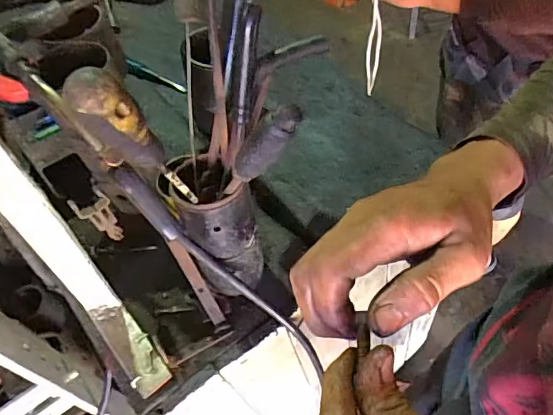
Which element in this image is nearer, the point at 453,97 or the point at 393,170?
the point at 393,170

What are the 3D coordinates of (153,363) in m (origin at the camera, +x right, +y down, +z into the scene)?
(-0.140, 0.178, 0.567)

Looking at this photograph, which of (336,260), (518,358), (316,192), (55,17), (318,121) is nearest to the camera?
(336,260)

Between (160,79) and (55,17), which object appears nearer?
(55,17)

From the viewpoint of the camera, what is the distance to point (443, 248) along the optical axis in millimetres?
251

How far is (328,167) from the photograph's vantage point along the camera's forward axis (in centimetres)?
76.1

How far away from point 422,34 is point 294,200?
1862 mm

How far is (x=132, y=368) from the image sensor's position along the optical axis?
565 millimetres

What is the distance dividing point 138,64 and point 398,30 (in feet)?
5.37

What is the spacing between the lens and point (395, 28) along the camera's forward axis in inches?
87.08

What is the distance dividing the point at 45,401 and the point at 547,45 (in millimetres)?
1046

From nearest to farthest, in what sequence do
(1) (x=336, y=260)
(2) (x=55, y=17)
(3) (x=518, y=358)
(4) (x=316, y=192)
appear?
(1) (x=336, y=260) → (3) (x=518, y=358) → (2) (x=55, y=17) → (4) (x=316, y=192)

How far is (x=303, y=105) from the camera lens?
83.8 centimetres

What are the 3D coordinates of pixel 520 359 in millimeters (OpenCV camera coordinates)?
(180, 112, 338)

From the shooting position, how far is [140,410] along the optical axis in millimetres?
548

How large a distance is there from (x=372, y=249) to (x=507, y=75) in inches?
27.06

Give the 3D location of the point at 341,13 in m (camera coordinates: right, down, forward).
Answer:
(0.324, -0.959, 2.379)

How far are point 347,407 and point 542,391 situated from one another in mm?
169

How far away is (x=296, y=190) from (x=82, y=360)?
64.7 cm

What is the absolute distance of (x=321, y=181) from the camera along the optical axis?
74.1 centimetres

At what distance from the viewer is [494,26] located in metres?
0.68

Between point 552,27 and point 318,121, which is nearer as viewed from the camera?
point 552,27

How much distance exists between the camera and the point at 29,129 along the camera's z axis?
0.74m
